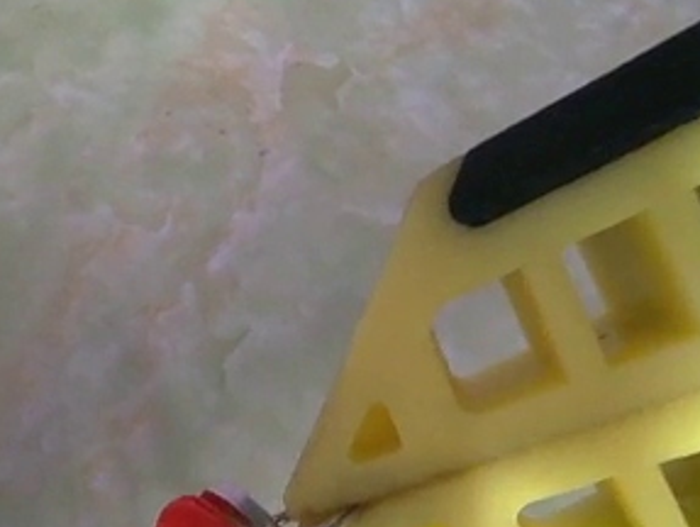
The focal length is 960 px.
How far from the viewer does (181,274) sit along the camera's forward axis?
1.112ft

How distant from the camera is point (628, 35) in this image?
20.48 inches

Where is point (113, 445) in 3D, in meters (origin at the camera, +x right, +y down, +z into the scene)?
(-0.073, 0.056, 0.288)

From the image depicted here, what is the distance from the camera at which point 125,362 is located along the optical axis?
0.31 m

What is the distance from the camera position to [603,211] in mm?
77

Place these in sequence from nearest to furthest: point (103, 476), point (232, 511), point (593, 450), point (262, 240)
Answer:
point (593, 450) < point (232, 511) < point (103, 476) < point (262, 240)

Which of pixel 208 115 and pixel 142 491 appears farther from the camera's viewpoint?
pixel 208 115

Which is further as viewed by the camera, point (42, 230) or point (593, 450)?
point (42, 230)

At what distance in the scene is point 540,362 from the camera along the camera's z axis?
8.6cm

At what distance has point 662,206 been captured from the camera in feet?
0.25

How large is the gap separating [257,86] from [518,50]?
141mm

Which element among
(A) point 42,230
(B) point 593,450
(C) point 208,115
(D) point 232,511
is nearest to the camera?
(B) point 593,450

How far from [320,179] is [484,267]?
31.2cm

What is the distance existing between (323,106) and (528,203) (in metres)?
0.35

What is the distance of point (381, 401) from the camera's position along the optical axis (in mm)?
86

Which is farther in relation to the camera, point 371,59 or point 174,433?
point 371,59

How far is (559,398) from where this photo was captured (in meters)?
0.08

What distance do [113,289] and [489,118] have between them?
0.653ft

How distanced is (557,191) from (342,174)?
12.58 inches

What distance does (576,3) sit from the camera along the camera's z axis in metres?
0.53

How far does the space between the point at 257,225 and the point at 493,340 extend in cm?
27.9

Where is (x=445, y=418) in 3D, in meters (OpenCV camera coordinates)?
(0.008, 0.014, 0.084)

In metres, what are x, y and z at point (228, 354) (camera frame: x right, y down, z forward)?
(-0.042, 0.031, 0.322)
